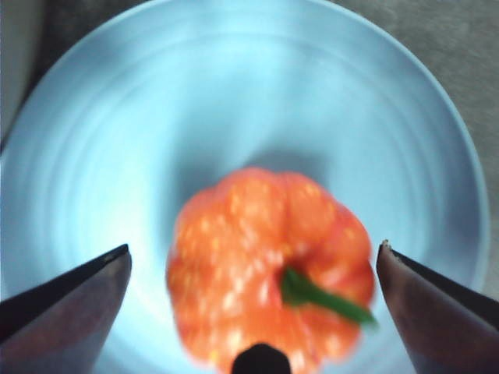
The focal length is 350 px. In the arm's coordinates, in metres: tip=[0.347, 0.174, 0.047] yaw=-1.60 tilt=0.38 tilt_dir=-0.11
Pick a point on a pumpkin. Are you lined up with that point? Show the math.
Pumpkin: at (268, 265)
Where the gripper would land: (255, 253)
Error right in the picture ≈ 0.003 m
Error up in the picture ≈ 0.000 m
Picture right, in the arm's axes = (cos(yaw), sin(yaw)) = (cos(-1.60), sin(-1.60)) = (-0.029, -1.000)
Picture up, in the arm's axes = (-sin(yaw), cos(yaw)) = (1.000, -0.029)
Move = error right × picture right + error up × picture up = 0.003 × (-0.029, -1.000) + 0.000 × (1.000, -0.029) = (0.000, -0.003) m
New position = tip + move = (0.347, 0.174) + (0.000, -0.003) = (0.347, 0.171) m
Distance to move = √(0.000² + (-0.003)²) = 0.003 m
Lined up (within 0.02 m)? 0.003 < 0.02, so yes
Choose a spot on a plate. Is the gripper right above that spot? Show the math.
Plate: at (233, 93)
Where the gripper would land: (255, 253)
Error right in the picture ≈ -0.010 m
Error up in the picture ≈ 0.070 m
Picture right, in the arm's axes = (cos(yaw), sin(yaw)) = (cos(-1.60), sin(-1.60)) = (-0.029, -1.000)
Picture up, in the arm's axes = (-sin(yaw), cos(yaw)) = (1.000, -0.029)
Move = error right × picture right + error up × picture up = -0.010 × (-0.029, -1.000) + 0.070 × (1.000, -0.029) = (0.070, 0.008) m
New position = tip + move = (0.347, 0.174) + (0.070, 0.008) = (0.417, 0.182) m
Distance to move = √(0.070² + 0.008²) = 0.070 m
Lined up (within 0.02 m)? 0.070 ≥ 0.02, so no
